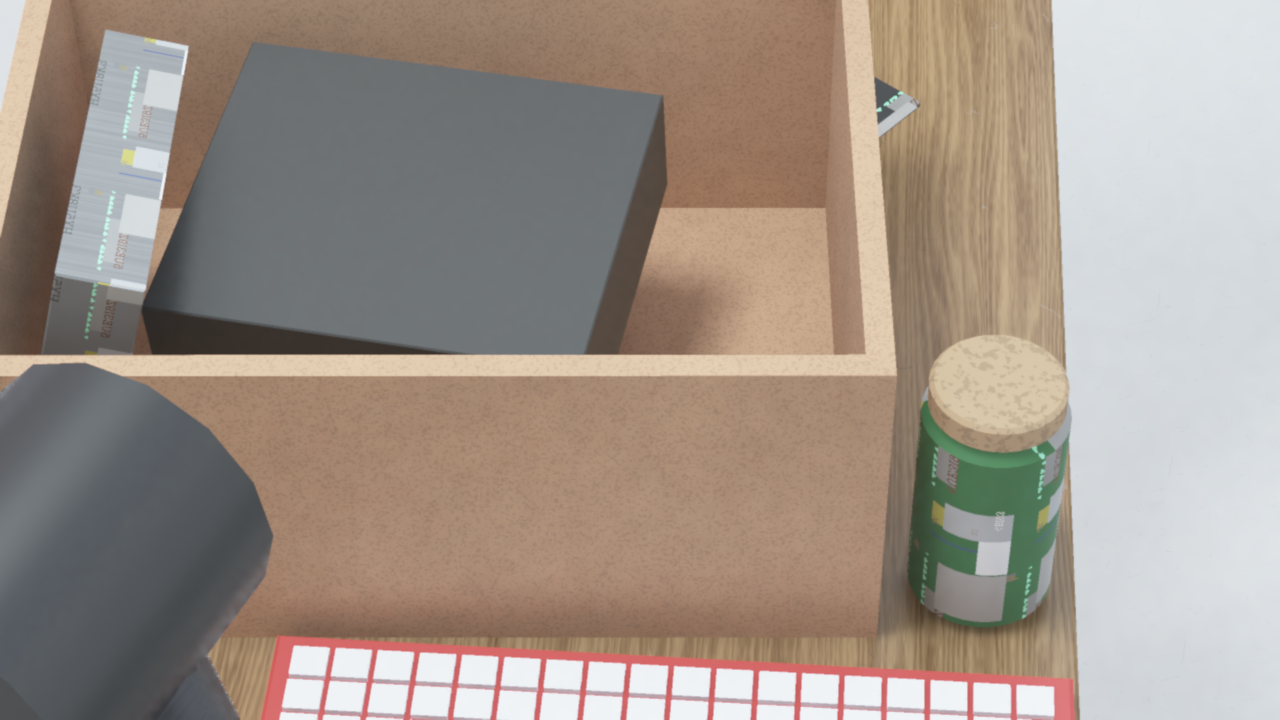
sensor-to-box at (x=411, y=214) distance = 1.4 metres
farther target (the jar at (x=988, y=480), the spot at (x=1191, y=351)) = the spot at (x=1191, y=351)
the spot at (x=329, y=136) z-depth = 1.5 metres
